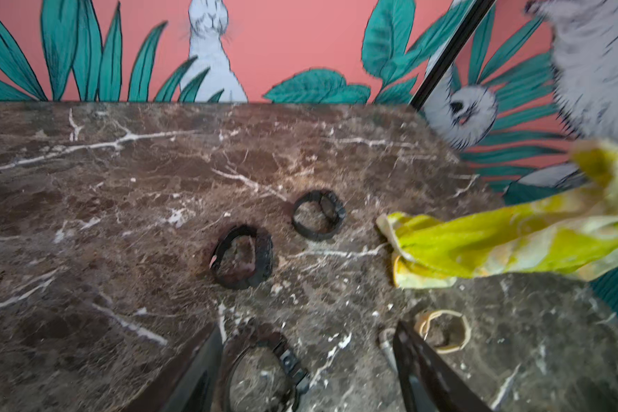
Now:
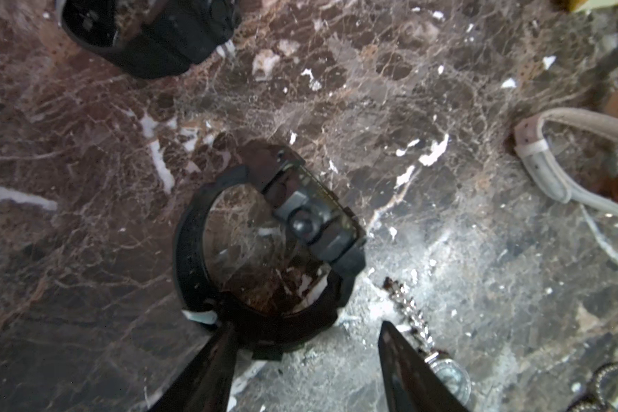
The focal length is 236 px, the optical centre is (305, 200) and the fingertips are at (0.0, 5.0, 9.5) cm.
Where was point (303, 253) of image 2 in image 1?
[281, 389]
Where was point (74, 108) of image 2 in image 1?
[191, 295]
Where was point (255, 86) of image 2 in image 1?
[270, 298]
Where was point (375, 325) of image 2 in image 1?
out of view
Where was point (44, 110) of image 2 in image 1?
[178, 294]
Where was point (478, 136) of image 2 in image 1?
[363, 336]
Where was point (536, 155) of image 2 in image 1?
[385, 348]
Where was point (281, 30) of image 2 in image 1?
[284, 276]
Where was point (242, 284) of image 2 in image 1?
[247, 404]
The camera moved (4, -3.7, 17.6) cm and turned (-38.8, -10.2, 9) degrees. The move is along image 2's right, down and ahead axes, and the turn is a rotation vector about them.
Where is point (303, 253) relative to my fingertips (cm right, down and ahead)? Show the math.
Same point in image 1: (281, 389)
Lens distortion: small, but non-square pixels can throw off triangulation
Estimated depth ≈ 12.3 cm
Right of the camera ≈ -0.1 cm
Down from the camera ≈ 2.6 cm
From the fingertips = (right, down, depth) - fingertips = (-0.1, 2.6, 12.3) - (0.0, 5.0, 9.5) = (-0.1, -2.4, 2.8) cm
Between the fingers? no
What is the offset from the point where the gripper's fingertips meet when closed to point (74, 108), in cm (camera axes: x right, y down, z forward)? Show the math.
Same point in image 1: (191, 295)
Lens distortion: small
Without the rotation = (191, 295) rotated by (38.8, 10.2, -9) degrees = (246, 140)
Disparity in x = 246 - 74 = 172 px
Pixels from centre = 246 - 305 = -59 px
Depth = (focal length · move right - pixels from centre · move ahead) / disparity = (236 · 4 - (-59) · 17.6) / 172 = (944 - (-1038.4)) / 172 = 1982.4 / 172 = 11.5 cm
Right of the camera ≈ -11.3 cm
Down from the camera ≈ -4.2 cm
From the fingertips = (right, down, depth) - fingertips = (-11.3, -4.2, 11.5) - (0.0, 5.0, 9.5) = (-11.3, -9.2, 2.0) cm
Between the fingers? no
